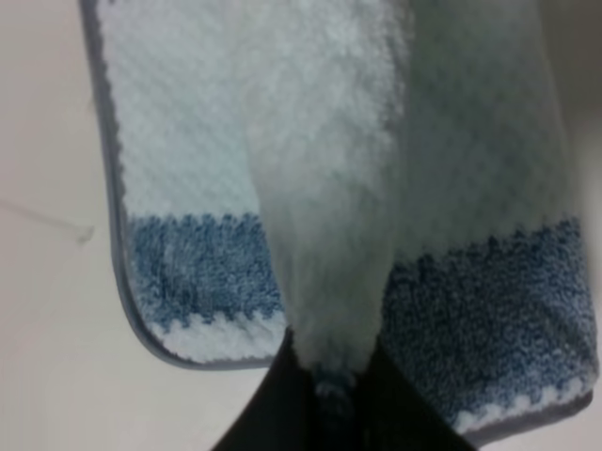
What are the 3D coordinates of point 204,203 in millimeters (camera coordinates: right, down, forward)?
(-38, -8, 225)

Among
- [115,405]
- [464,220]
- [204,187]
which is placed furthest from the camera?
[115,405]

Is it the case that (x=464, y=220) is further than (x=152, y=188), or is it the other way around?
(x=152, y=188)

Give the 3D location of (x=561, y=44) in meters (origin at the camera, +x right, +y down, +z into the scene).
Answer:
(0.090, -0.062, 0.200)

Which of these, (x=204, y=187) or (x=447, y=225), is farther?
(x=204, y=187)

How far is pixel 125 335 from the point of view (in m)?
0.256

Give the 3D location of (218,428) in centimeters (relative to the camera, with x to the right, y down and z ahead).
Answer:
(-3.5, 8.9, 24.9)

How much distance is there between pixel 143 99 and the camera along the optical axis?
228mm

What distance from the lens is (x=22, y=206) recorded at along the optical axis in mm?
261

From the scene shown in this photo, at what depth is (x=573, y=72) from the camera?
0.200 meters

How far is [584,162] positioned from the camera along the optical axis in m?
0.202

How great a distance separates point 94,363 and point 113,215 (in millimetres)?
70

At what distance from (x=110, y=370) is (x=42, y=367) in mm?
35

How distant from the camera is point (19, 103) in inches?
10.05

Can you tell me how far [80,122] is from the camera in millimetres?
249

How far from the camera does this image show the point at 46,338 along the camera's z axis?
26.6 centimetres

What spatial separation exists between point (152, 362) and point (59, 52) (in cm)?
14.0

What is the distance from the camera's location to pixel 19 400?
0.898ft

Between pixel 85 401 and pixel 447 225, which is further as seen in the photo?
pixel 85 401

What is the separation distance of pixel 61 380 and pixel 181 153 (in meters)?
0.125

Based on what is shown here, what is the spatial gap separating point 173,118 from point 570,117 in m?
0.146

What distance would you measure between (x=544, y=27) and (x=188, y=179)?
14.1 cm

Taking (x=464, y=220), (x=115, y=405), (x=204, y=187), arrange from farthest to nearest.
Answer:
(x=115, y=405) > (x=204, y=187) > (x=464, y=220)
